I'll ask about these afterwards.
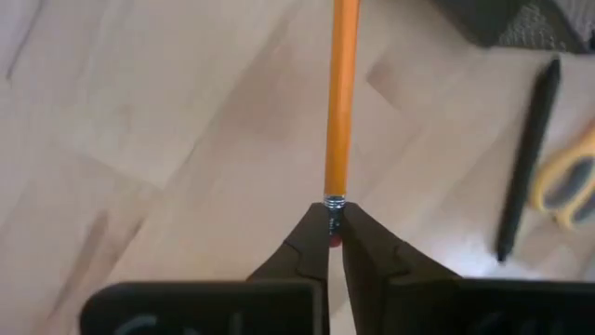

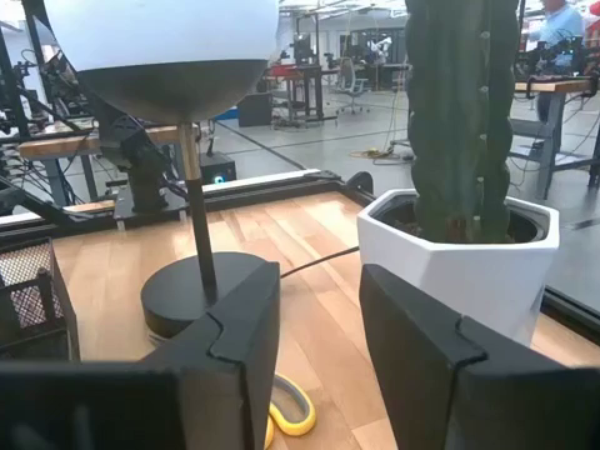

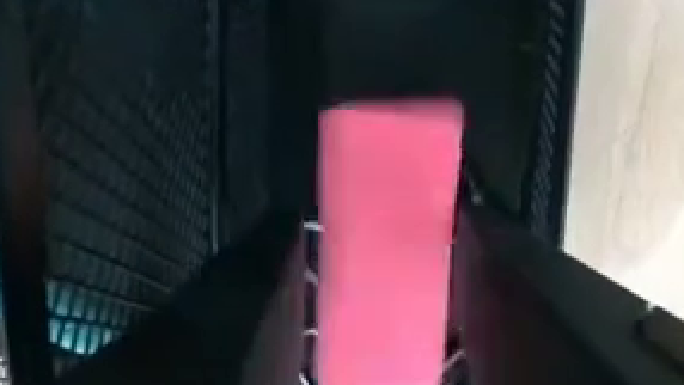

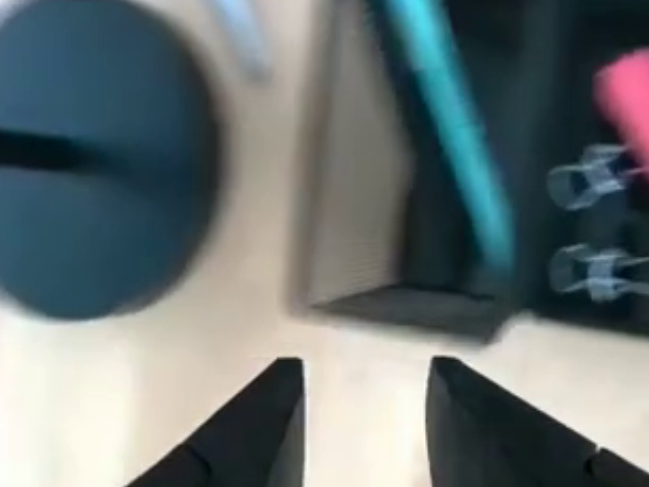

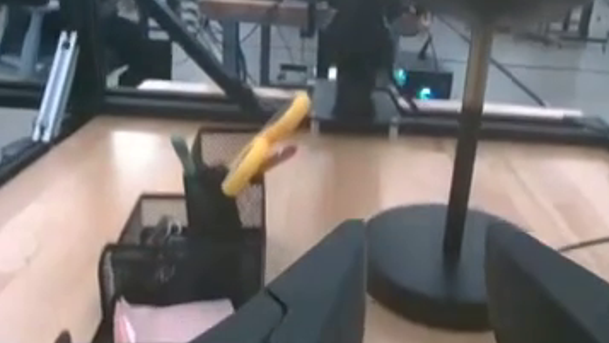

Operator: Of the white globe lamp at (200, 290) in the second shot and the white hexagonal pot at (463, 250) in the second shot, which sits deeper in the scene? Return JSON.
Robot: {"answer": "white globe lamp"}
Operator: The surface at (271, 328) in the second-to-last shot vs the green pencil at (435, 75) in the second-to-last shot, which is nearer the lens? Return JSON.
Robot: {"answer": "green pencil at (435, 75) in the second-to-last shot"}
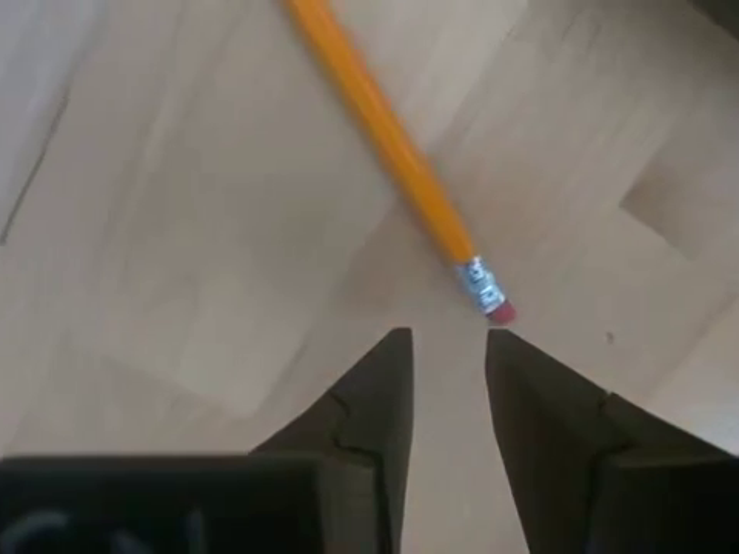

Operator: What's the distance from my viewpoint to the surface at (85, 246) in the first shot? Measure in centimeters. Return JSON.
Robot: {"answer_cm": 14}
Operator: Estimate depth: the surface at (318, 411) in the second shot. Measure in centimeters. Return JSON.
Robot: {"answer_cm": 31}
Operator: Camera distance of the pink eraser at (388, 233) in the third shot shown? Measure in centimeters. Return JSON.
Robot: {"answer_cm": 10}
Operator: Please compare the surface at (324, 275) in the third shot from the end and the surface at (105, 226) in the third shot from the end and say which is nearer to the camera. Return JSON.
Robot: {"answer": "surface at (324, 275) in the third shot from the end"}
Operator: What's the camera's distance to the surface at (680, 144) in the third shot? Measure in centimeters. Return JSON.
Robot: {"answer_cm": 15}
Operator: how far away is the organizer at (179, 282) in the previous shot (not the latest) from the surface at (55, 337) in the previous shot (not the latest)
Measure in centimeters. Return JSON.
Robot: {"answer_cm": 9}
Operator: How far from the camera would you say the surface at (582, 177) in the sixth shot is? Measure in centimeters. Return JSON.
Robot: {"answer_cm": 12}
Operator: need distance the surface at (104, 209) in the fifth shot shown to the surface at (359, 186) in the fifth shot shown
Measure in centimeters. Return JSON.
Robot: {"answer_cm": 26}
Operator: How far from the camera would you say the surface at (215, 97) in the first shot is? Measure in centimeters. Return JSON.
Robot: {"answer_cm": 13}
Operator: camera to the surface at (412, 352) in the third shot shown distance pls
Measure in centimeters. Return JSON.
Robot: {"answer_cm": 11}
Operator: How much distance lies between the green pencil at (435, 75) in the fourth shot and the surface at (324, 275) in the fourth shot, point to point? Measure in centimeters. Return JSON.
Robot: {"answer_cm": 6}
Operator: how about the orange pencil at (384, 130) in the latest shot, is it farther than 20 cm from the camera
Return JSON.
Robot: {"answer": false}
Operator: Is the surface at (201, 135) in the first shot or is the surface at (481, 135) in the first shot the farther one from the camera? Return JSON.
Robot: {"answer": "surface at (481, 135) in the first shot"}
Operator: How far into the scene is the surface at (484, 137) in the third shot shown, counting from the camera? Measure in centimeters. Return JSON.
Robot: {"answer_cm": 15}
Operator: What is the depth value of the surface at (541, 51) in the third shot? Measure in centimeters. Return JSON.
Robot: {"answer_cm": 14}
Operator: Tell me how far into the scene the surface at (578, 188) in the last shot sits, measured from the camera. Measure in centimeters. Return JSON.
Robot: {"answer_cm": 12}
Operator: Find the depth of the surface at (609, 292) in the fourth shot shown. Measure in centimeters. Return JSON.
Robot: {"answer_cm": 22}
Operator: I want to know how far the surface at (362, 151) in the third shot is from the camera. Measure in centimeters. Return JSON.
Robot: {"answer_cm": 10}
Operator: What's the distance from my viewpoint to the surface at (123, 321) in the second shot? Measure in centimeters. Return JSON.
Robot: {"answer_cm": 44}
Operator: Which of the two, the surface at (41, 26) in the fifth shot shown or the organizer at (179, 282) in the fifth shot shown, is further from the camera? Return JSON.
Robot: {"answer": "surface at (41, 26) in the fifth shot shown"}
